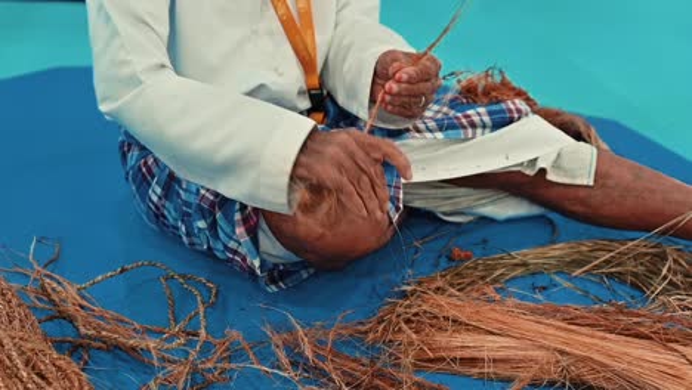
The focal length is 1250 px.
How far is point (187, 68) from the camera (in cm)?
221.8
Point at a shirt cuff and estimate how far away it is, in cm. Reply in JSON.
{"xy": [281, 163], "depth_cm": 188.7}
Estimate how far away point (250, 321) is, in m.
2.170
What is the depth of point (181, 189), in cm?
224.9
